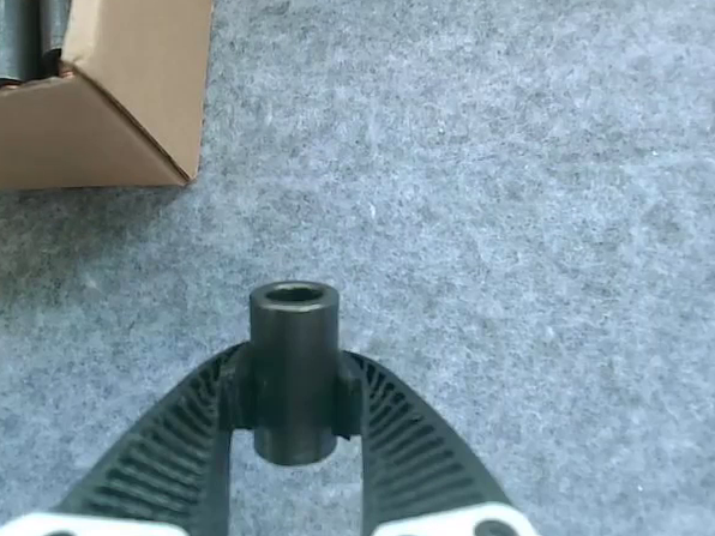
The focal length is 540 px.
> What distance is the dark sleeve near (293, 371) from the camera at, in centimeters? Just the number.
11
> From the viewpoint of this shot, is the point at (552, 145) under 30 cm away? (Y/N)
Y.
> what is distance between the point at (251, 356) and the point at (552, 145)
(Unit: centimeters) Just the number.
11
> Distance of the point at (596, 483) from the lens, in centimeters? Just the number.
15
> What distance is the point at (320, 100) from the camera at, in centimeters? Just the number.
18
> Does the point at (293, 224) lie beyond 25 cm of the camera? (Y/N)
N.
